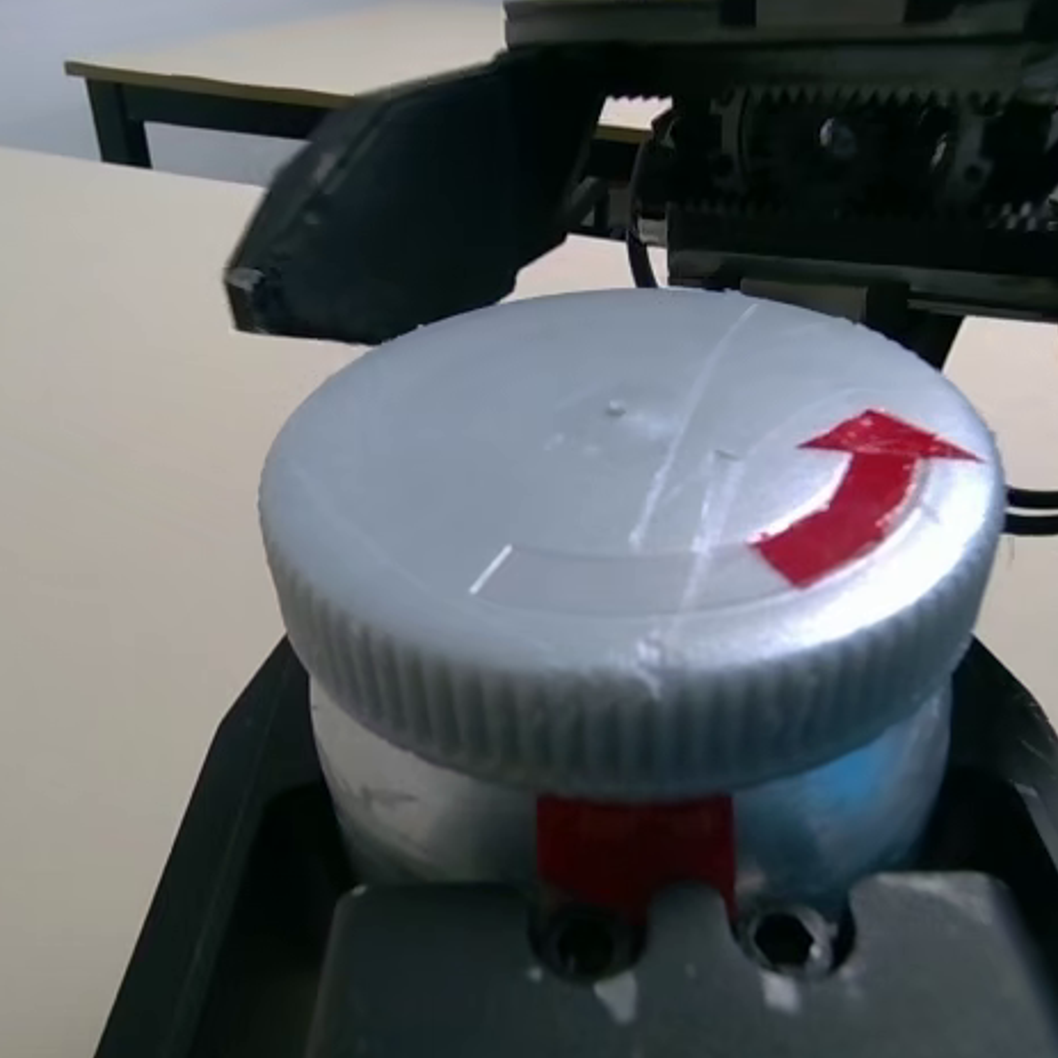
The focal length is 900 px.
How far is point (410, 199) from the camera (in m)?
0.129
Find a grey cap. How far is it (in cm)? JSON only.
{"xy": [611, 544], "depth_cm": 6.6}
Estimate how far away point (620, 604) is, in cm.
6.1
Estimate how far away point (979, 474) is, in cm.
7.1
